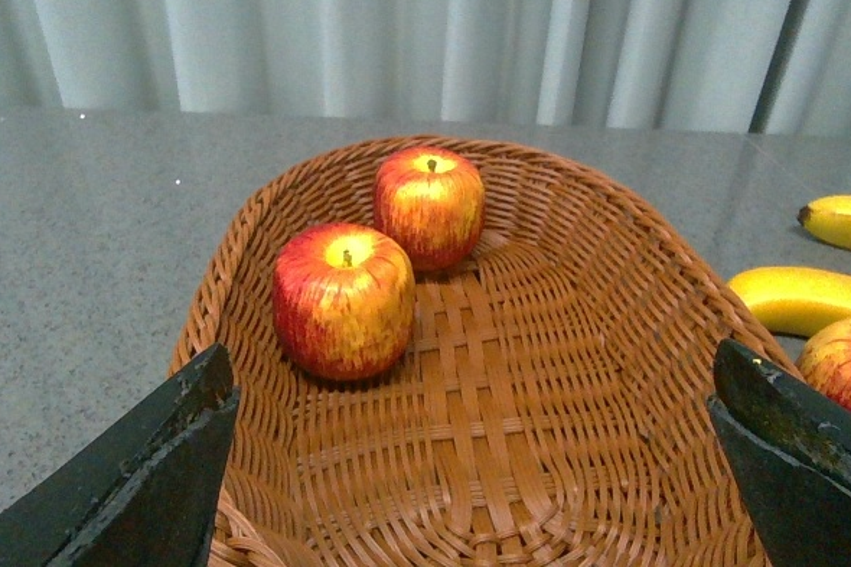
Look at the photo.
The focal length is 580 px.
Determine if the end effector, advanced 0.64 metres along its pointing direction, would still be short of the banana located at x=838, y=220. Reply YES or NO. NO
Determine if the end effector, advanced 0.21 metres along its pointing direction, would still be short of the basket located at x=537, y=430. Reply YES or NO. NO
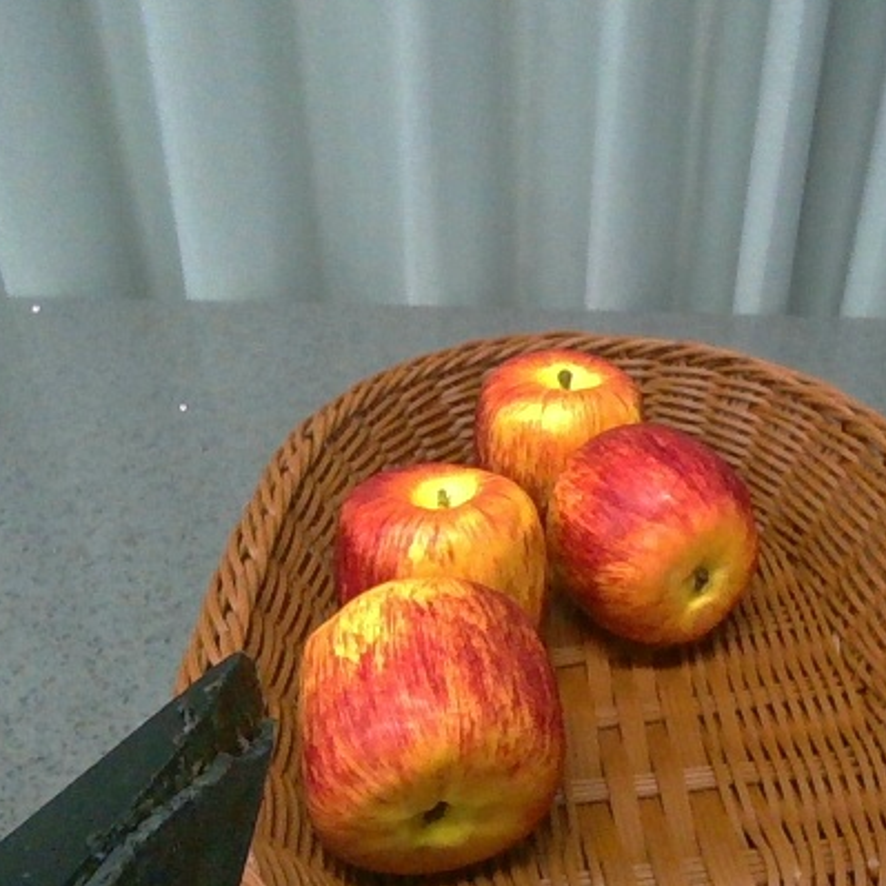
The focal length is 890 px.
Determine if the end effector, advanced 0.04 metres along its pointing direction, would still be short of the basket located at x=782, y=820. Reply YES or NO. YES
